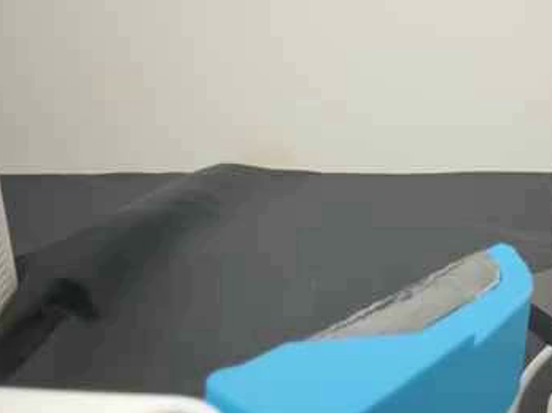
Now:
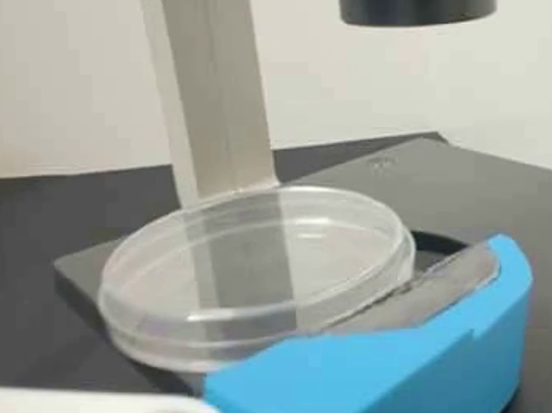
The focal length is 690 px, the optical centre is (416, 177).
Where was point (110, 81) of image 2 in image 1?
[382, 90]
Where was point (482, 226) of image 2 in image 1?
out of view
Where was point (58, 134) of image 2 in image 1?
[327, 130]
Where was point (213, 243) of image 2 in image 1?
out of view
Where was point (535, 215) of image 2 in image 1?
out of view
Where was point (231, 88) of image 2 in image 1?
out of view
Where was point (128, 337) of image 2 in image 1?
out of view
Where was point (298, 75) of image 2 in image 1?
out of view
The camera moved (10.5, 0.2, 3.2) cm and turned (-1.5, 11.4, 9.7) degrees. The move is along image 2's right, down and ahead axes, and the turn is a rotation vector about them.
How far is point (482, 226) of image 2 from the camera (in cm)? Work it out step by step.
In image 1: out of view, so can't triangulate
Estimated depth ≈ 22.3 cm
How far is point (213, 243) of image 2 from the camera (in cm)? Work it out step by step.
In image 1: out of view, so can't triangulate
Estimated depth ≈ 21.2 cm
